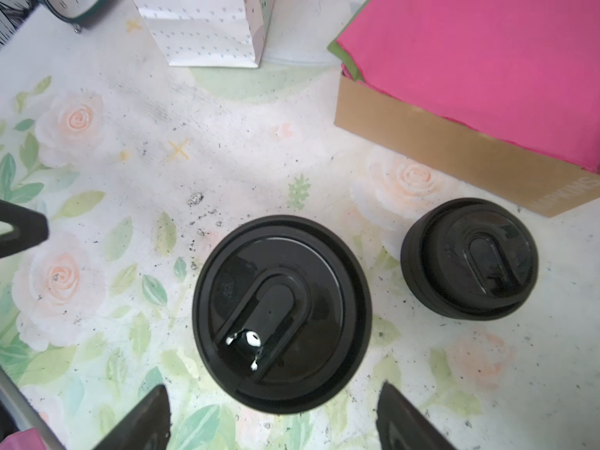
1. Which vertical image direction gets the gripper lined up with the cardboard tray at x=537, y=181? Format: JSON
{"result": "up"}
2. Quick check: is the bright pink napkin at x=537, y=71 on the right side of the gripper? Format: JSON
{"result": true}
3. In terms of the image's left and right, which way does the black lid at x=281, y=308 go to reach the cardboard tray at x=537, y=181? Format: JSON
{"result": "right"}
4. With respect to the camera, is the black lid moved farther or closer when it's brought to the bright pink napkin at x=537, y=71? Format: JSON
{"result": "farther"}
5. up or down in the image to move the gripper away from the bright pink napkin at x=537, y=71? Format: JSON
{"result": "down"}
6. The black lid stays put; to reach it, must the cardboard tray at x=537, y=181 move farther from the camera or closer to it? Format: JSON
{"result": "closer"}
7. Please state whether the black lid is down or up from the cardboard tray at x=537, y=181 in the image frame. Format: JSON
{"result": "down"}
